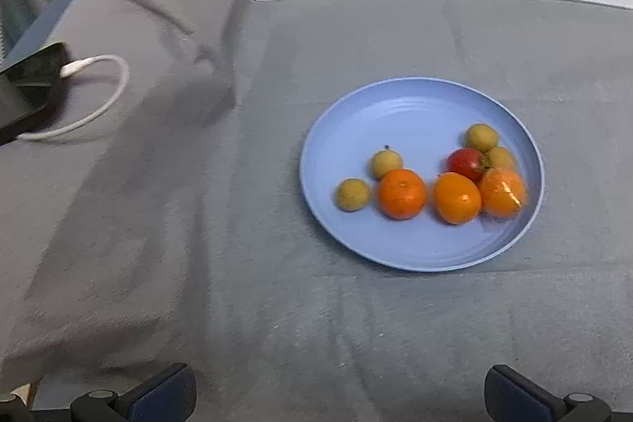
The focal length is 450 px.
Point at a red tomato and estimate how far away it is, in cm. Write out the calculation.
Pixel: (467, 162)
Opposite edges: (450, 154), (484, 170)
Apparent size = sqrt((484 - 450)**2 + (170 - 154)**2) = 38 px
Real size ~ 3.0 cm
Depth = focal length * real size / apparent size = 450 * 3.0 / 38 = 35.5 cm
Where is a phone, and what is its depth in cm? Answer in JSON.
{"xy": [19, 100], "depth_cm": 22.8}
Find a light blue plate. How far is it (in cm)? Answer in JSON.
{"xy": [420, 116], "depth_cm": 38.2}
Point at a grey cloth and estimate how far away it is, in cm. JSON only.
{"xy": [148, 240], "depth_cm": 28.5}
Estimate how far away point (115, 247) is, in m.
0.257
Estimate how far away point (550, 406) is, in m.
0.099
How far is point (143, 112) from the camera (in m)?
0.282
